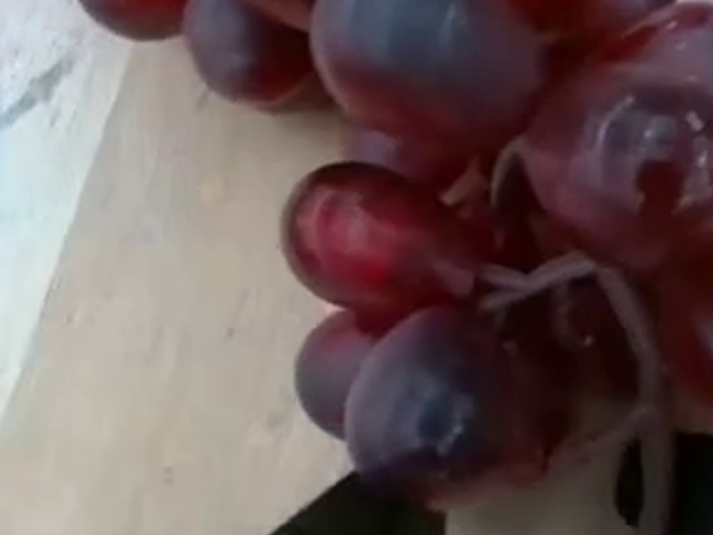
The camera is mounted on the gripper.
How far is the point at x=655, y=38 from where the picture was taken? Tell me briefly.
The camera is 8.0 centimeters from the point at x=655, y=38.
Looking at this photo, what's the depth of the point at x=109, y=72? Tell me briefly.
It's about 15.1 centimeters away.
What depth does the camera see the point at x=149, y=109 at? Tell me briefly.
Approximately 14.8 centimeters.
